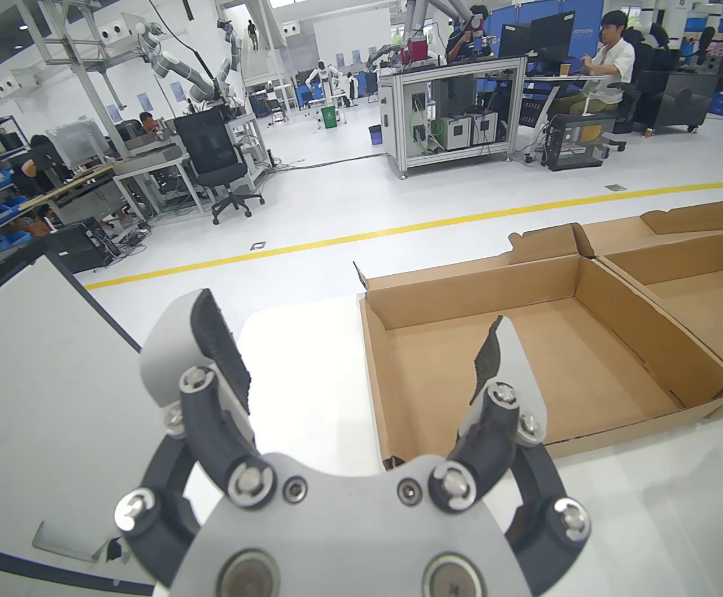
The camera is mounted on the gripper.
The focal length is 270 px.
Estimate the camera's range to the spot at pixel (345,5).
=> 451.2 centimeters from the camera.
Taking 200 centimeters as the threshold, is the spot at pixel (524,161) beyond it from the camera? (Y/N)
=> Y
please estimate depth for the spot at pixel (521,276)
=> The depth is 37.8 centimeters.
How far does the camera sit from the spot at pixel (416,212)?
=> Estimated at 227.3 centimeters.
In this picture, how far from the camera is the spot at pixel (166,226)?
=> Roughly 312.3 centimeters from the viewpoint.
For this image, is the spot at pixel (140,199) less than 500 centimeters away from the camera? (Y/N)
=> Y
